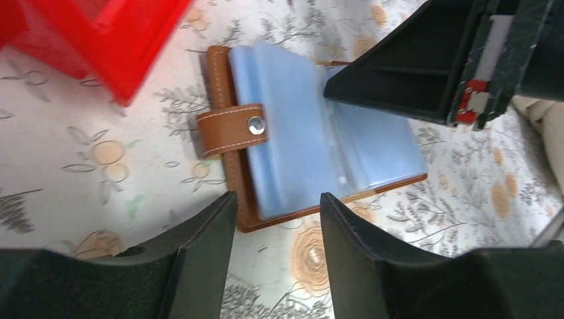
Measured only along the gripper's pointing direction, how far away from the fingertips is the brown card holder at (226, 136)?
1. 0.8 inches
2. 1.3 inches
1. 0.8 inches
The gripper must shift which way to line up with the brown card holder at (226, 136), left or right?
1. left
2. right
1. left
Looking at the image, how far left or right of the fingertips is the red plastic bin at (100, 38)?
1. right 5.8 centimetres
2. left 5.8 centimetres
2. left 5.8 centimetres
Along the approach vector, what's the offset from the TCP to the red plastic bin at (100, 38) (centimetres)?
0.9 centimetres
